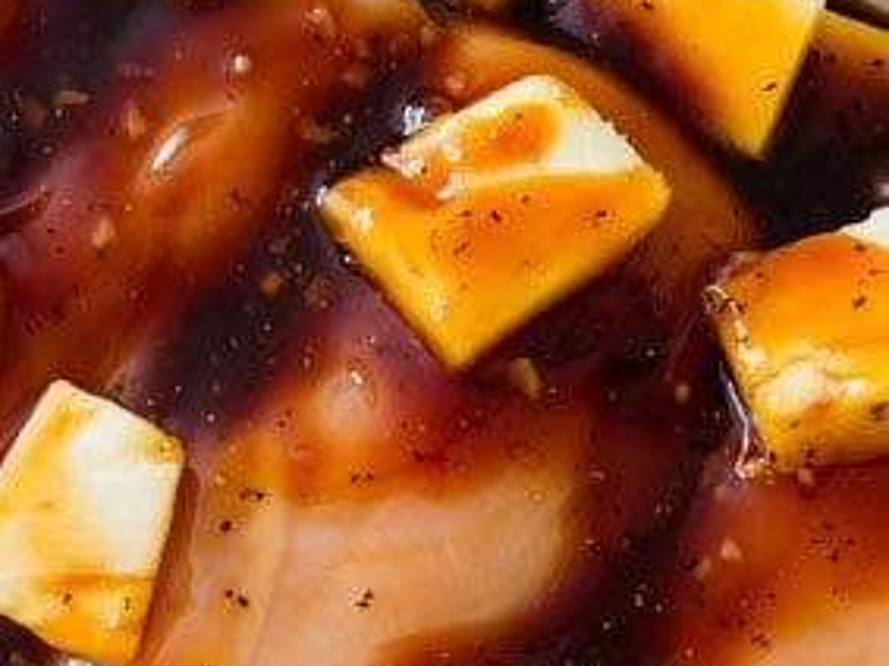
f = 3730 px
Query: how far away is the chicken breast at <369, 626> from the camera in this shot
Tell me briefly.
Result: Maybe 20.9 in.
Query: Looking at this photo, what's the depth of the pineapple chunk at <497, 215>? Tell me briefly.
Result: Approximately 20.7 in.
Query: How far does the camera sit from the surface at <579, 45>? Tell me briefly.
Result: Approximately 21.8 in.
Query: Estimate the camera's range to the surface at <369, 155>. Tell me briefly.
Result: It's about 21.5 in away.
